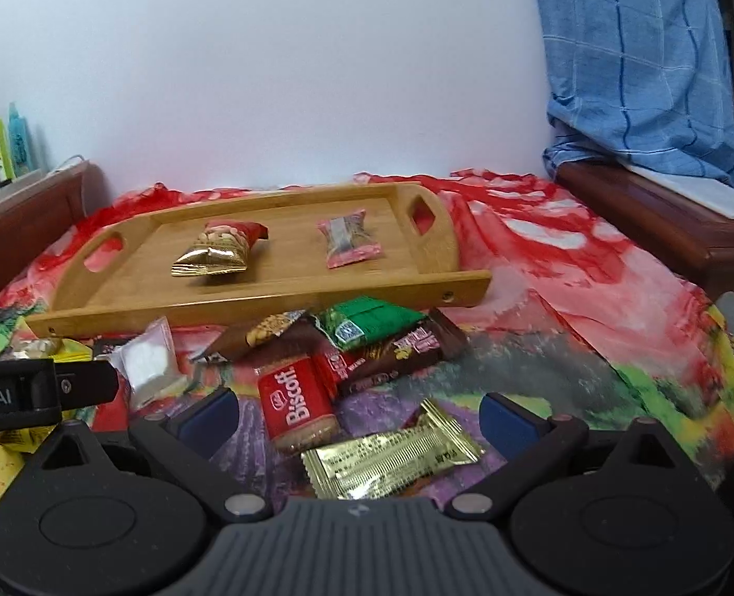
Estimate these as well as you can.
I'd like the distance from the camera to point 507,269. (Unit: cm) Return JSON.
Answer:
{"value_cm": 28}
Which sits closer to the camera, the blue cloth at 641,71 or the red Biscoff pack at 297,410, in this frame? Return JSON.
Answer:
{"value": "red Biscoff pack"}
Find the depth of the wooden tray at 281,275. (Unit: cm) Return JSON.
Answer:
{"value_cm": 31}
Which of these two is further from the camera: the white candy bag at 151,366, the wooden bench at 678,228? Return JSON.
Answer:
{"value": "wooden bench"}
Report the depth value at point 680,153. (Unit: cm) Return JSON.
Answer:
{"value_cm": 53}
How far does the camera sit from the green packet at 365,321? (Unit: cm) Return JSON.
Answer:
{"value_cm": 22}
